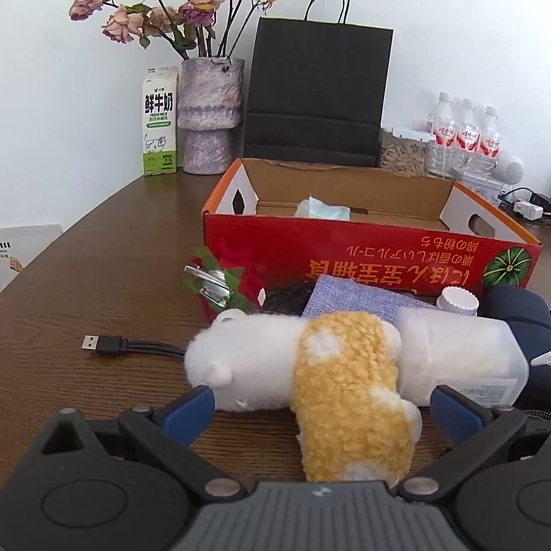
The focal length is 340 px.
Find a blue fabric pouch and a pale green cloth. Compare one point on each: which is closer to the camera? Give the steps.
Blue fabric pouch: pixel (348, 295), depth ≈ 26.9 cm
Pale green cloth: pixel (323, 209), depth ≈ 33.0 cm
Comparison: 26.9 < 33.0
Closer: blue fabric pouch
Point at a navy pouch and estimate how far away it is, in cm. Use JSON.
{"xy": [530, 313], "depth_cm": 26.3}
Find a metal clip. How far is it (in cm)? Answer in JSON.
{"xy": [215, 288], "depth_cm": 23.4}
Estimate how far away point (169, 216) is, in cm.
43.0
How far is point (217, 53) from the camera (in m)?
0.50
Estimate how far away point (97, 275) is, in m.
0.29
